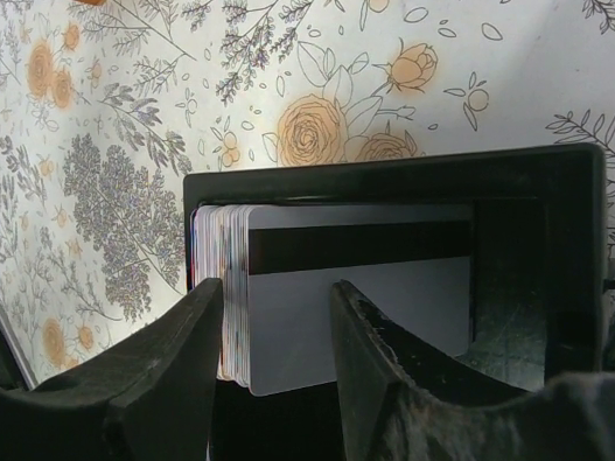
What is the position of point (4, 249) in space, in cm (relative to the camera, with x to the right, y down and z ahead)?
(-28.5, 1.8, 45.6)

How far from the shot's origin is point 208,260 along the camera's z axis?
0.152m

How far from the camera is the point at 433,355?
3.48 inches

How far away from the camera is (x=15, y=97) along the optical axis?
0.419 meters

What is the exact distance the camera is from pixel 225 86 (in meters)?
0.260

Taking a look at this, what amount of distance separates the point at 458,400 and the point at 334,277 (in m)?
0.083

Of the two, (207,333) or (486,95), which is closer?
(207,333)

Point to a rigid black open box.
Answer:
(526, 243)

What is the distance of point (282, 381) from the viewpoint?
144mm

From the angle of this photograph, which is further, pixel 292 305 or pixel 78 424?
pixel 292 305

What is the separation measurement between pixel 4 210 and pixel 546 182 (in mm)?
480

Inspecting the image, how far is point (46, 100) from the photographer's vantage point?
0.383m

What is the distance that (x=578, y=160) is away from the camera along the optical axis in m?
0.094

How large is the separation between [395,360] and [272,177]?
71 millimetres

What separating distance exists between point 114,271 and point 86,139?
0.096 metres

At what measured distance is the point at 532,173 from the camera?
0.099m

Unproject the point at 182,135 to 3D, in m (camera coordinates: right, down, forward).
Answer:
(-0.072, -0.054, 0.284)

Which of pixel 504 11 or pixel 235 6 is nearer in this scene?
pixel 504 11
